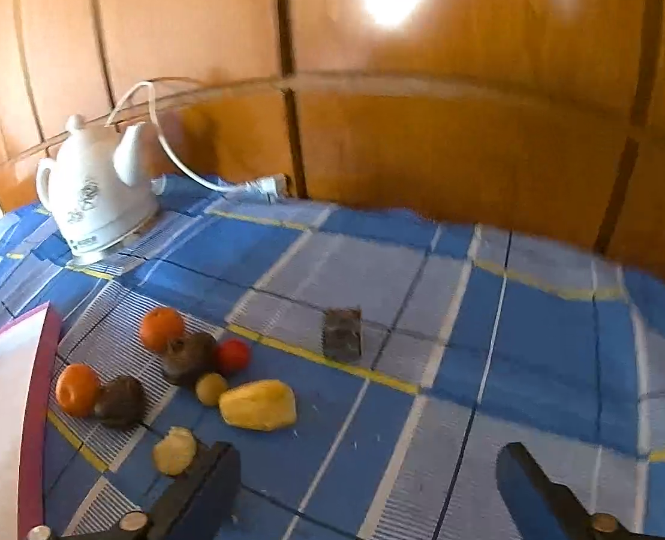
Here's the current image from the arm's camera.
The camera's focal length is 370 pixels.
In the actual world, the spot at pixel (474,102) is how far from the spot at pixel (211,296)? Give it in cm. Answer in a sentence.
They're about 32.6 centimetres apart.
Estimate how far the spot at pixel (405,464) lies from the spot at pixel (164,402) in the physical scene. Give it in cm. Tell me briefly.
Somewhere around 18.0 centimetres.
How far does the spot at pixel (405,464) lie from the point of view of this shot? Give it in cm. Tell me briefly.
19.4 centimetres, roughly.
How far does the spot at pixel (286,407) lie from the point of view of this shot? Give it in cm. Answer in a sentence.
It's 22.2 centimetres away.
